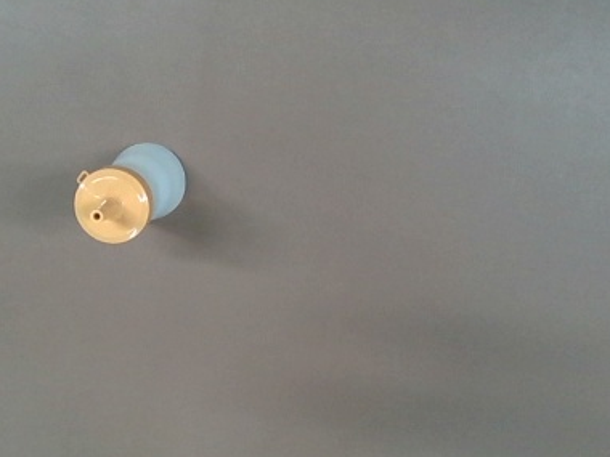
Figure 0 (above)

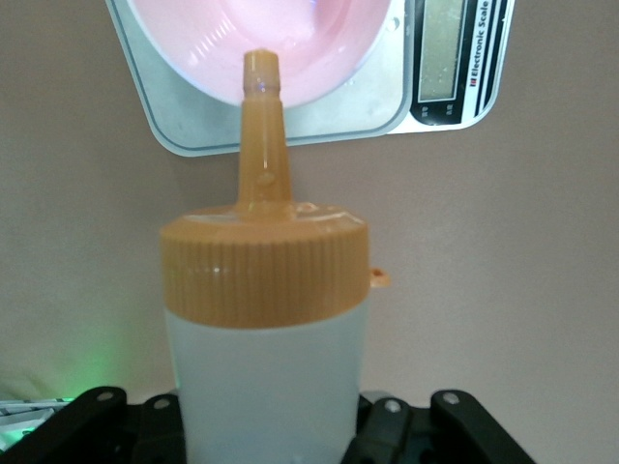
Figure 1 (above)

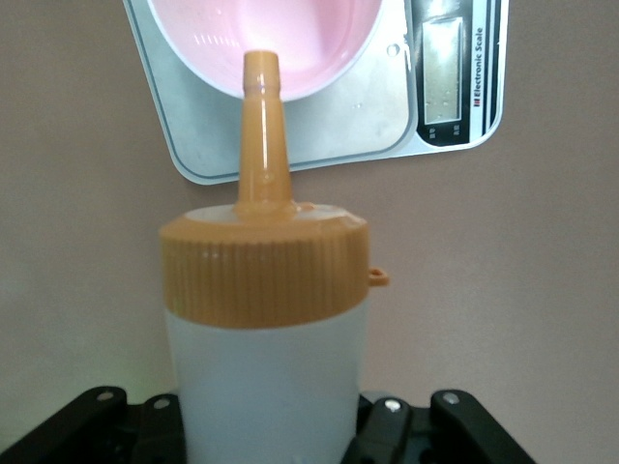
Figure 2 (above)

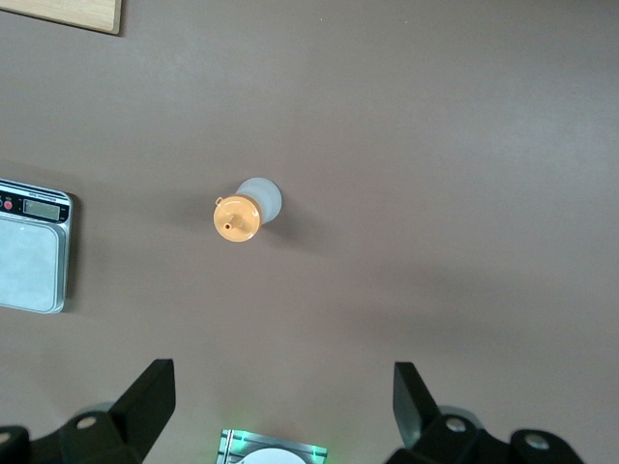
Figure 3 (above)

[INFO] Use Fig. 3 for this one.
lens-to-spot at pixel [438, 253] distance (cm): 58.7
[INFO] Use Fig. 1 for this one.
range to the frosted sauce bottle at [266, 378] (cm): 7.7
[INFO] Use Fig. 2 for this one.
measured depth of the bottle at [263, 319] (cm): 7.4
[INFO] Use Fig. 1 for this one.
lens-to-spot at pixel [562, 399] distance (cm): 39.9
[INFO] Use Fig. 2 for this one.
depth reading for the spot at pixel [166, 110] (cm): 21.1
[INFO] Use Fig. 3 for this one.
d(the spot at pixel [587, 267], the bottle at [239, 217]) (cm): 54.9
